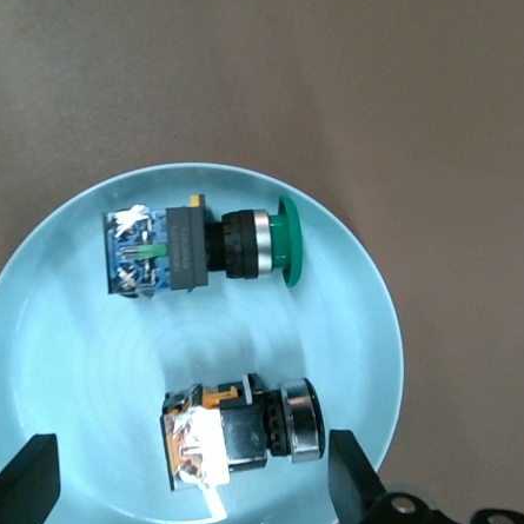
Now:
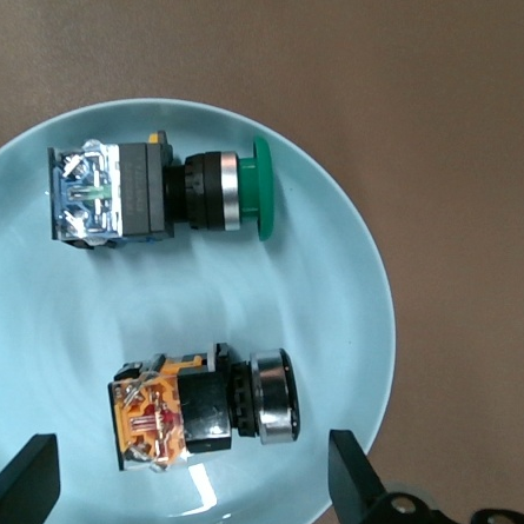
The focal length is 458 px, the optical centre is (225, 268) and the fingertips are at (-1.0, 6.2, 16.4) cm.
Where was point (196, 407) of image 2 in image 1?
[236, 434]
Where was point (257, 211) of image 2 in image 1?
[287, 262]
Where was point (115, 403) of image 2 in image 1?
[167, 433]
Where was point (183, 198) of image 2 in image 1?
[222, 254]
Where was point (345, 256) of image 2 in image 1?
[359, 295]
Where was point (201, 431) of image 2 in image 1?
[241, 454]
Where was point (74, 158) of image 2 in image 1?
[124, 220]
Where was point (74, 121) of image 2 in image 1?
[121, 183]
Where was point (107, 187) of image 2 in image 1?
[156, 247]
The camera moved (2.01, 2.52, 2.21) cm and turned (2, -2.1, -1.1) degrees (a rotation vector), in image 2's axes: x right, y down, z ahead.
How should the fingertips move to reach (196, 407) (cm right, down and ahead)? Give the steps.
In image 1: (236, 434)
Lens distortion: small
Corrected for the turn = (236, 434) rotated by (-2, 2.1, 1.1) degrees = (250, 453)
Disparity in x = 250 - 196 = 54 px
Pixels from centre = 250 - 225 = 25 px
Depth = (focal length × move right - pixels from centre × move ahead) / disparity = (458 × 2.01 - 25 × 2.21) / 54 = (920.58 - 55.25) / 54 = 865.33 / 54 = 16.0 cm
Right of the camera = (x - centre x) × depth / focal length = (196 - 225) × 16.0 / 458 = -1.0 cm
Down from the camera = (y - centre y) × depth / focal length = (407 - 268) × 16.0 / 458 = 4.9 cm
Offset = (right, down, depth) - fingertips = (-1.0, 4.9, 16.0) - (-1.0, 6.2, 16.4) = (0.0, -1.3, -0.4) cm
If I closed now, would that point be between the fingertips? maybe
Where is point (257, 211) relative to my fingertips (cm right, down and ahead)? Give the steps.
In image 1: (287, 262)
Lens distortion: small
Corrected for the turn = (287, 262) rotated by (-2, 2.1, 1.1) degrees = (304, 279)
Disparity in y = 279 - 211 = 68 px
Pixels from centre = 279 - 268 = 11 px
Depth = (focal length × move down - pixels from centre × move ahead) / disparity = (458 × 2.52 - 11 × 2.21) / 68 = (1154.16 - 24.31) / 68 = 1129.85 / 68 = 16.6 cm
Right of the camera = (x - centre x) × depth / focal length = (257 - 225) × 16.6 / 458 = 1.2 cm
Down from the camera = (y - centre y) × depth / focal length = (211 - 268) × 16.6 / 458 = -2.1 cm
Offset = (right, down, depth) - fingertips = (1.2, -2.1, 16.6) - (-1.0, 6.2, 16.4) = (2.2, -8.3, 0.2) cm
If I closed now, would that point be between the fingertips? no
